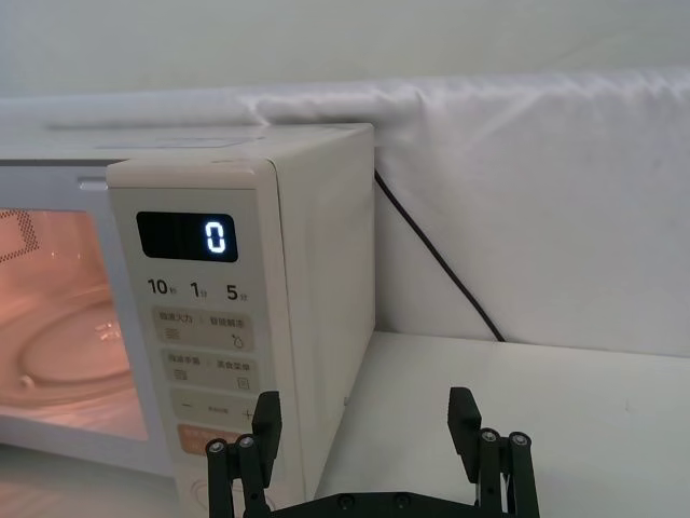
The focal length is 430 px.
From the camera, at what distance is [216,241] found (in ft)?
0.66

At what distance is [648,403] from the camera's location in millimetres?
408

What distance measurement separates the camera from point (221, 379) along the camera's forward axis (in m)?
0.23

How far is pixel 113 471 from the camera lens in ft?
1.14

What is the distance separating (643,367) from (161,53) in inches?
28.50

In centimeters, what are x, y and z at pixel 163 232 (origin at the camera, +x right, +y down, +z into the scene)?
(-8.8, -1.4, 20.6)

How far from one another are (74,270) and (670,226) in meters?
0.72

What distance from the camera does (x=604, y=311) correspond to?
471mm

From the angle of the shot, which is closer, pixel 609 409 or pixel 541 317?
pixel 609 409

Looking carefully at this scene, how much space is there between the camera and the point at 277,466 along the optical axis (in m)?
0.25

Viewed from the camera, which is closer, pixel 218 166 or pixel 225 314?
pixel 218 166

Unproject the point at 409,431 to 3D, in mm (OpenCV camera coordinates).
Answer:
(59, 154, 384)

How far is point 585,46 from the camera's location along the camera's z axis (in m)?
0.47

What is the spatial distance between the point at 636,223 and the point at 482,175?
161 millimetres

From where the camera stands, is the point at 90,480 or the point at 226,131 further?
the point at 226,131

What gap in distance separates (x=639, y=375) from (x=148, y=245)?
1.618ft

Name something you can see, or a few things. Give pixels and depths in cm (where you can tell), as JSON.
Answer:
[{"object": "black power cord", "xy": [438, 254]}, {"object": "panel", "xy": [218, 335], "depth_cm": 22.1}]

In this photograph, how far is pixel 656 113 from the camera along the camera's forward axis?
385mm
